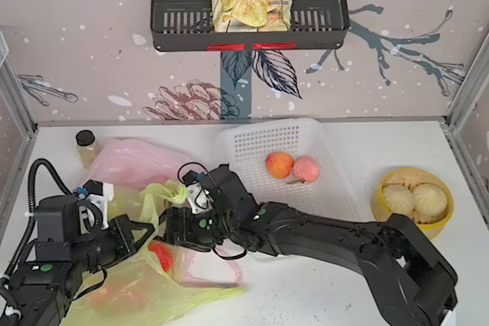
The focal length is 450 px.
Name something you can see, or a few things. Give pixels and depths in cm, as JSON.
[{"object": "pale spice jar black lid", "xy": [85, 139], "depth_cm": 106.8}, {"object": "white perforated plastic basket", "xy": [245, 145], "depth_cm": 110.3}]
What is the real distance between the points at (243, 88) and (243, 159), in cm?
21.5
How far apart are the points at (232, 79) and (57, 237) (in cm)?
69.8
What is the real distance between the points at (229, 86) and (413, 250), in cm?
75.3
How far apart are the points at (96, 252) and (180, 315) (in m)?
0.208
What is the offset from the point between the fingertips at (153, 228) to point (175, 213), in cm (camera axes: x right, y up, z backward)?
4.2, 2.8, 0.8
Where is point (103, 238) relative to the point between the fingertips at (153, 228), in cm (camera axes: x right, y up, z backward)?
-6.7, 0.0, 10.2
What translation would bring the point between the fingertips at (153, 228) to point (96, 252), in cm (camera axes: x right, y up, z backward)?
-7.4, -1.9, 11.9
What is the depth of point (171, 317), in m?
0.787
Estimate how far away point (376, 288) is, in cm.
54.0
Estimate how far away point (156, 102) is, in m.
1.236
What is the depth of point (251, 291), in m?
0.916
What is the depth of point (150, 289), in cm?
80.4
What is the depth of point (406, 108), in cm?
125.2
